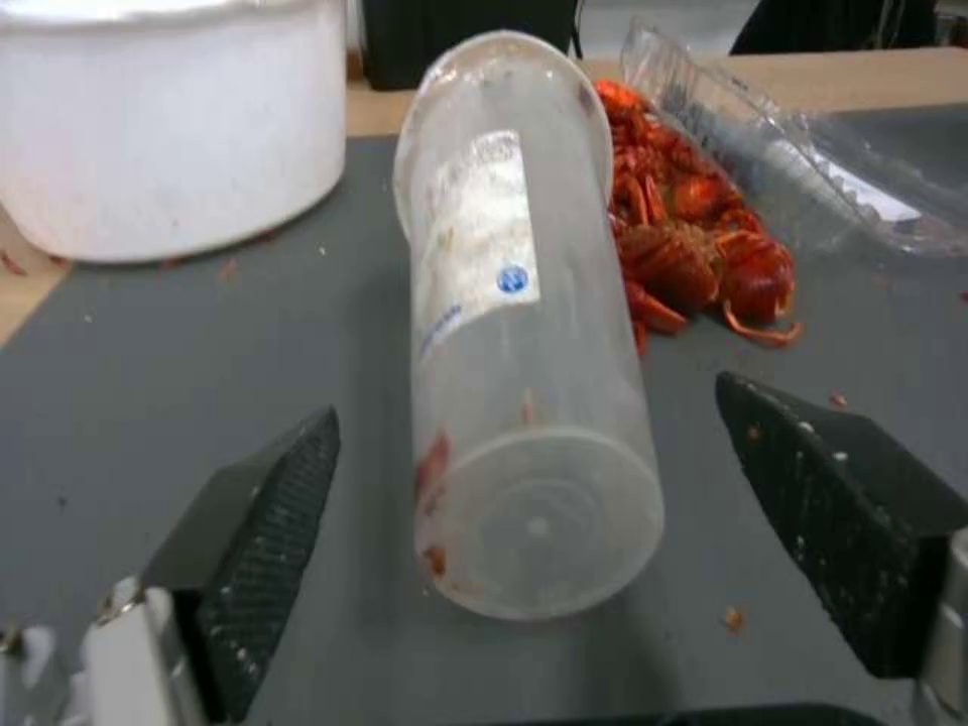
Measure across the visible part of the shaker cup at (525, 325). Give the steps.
Real size ≈ 5.9 cm
Opposite edges: (411, 332), (629, 319)
Size in the image = √((629 - 411)² + (332 - 319)²) = 218 px
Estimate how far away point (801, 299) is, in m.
0.244
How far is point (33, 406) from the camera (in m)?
0.188
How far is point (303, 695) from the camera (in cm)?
12.0
